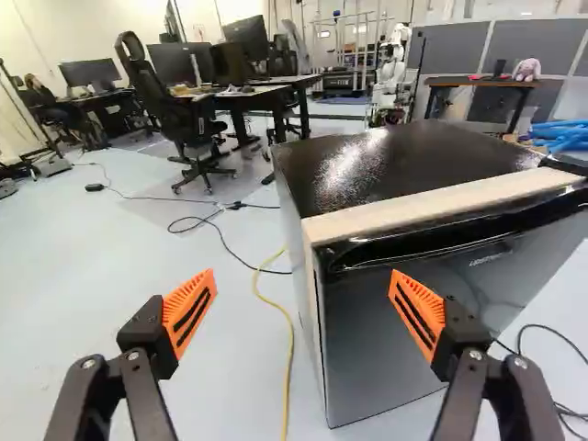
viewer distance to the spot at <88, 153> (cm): 363.5
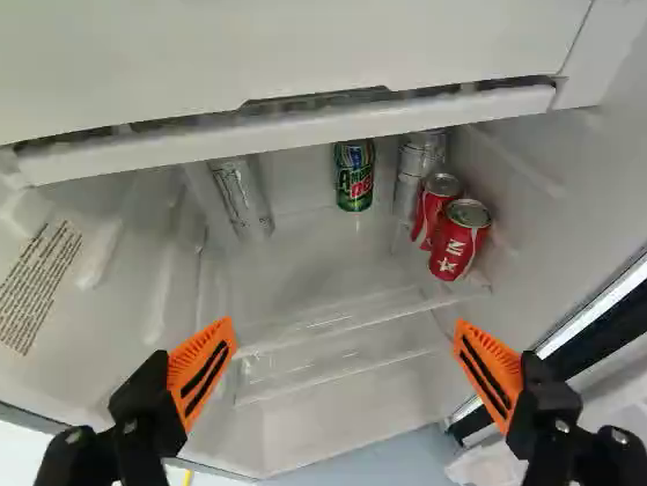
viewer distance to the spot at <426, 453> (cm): 52.4
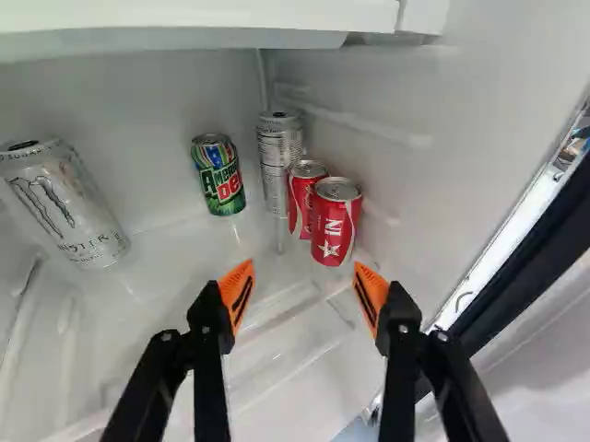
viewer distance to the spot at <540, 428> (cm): 13.5
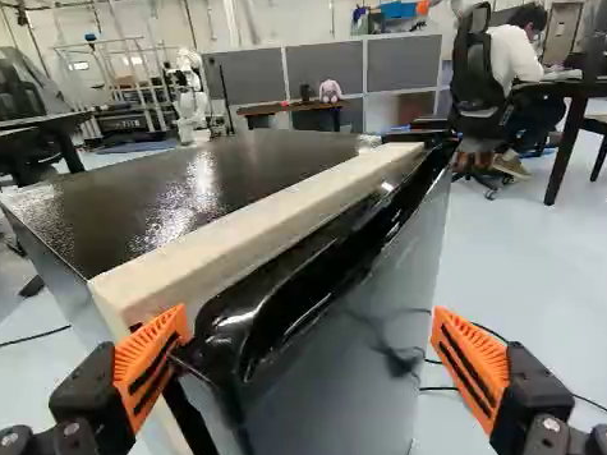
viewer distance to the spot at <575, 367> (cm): 93.9
